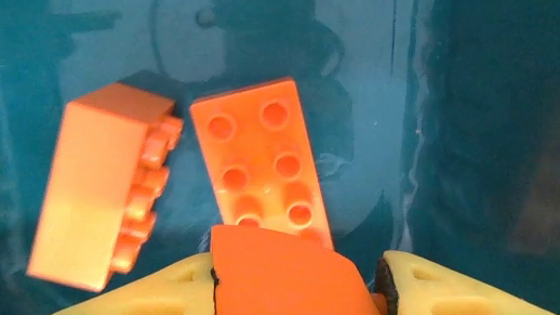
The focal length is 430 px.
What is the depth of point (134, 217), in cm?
11.0
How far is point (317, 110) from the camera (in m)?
0.135
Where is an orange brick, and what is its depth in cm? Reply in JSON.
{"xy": [292, 303], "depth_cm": 7.4}
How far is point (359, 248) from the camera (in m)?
0.147
